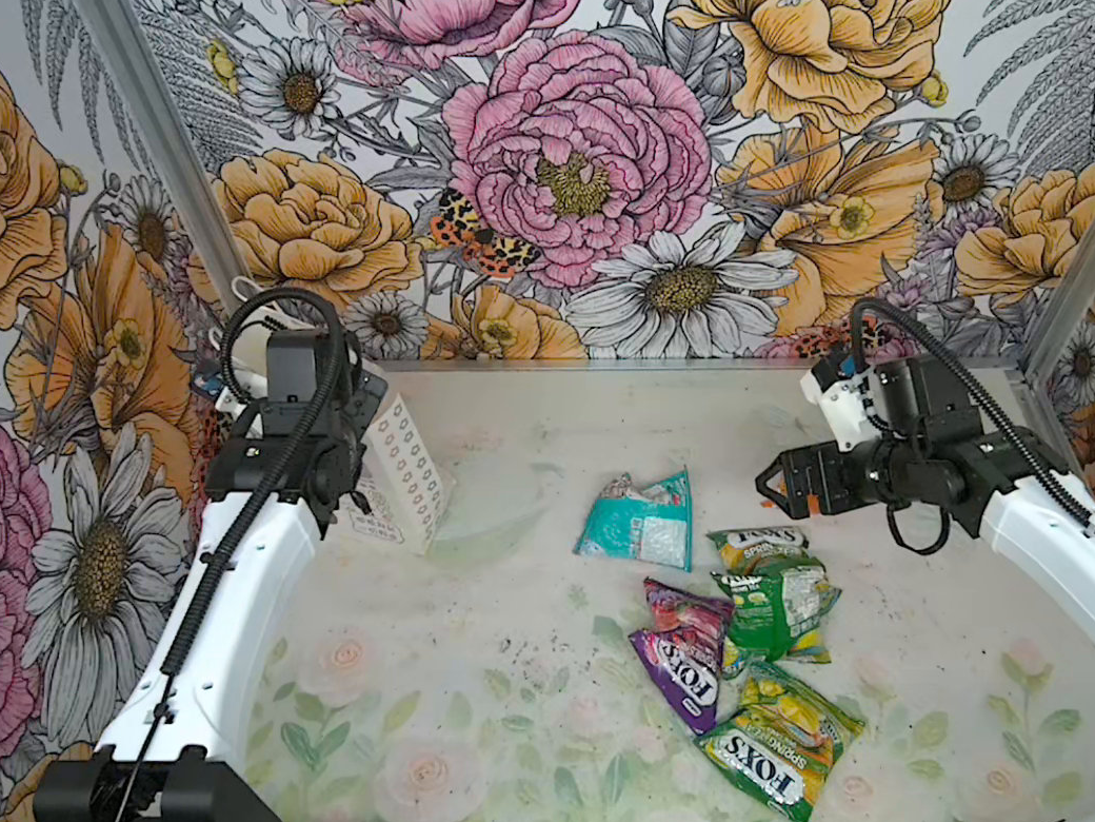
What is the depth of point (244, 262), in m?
1.128
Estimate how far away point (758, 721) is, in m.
0.858
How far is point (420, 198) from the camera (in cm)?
105.4
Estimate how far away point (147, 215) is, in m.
0.953
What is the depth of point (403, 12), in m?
0.878
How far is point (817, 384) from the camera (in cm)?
76.9
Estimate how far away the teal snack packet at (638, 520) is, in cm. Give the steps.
Opposite edges: (582, 520), (695, 520)
Real span ≈ 14.4 cm
Span in the image = 695 - 582 = 113 px
Focal length ≈ 800 px
Distance from the camera = focal length × real span / span in the image = 800 × 14.4 / 113 = 101.9 cm
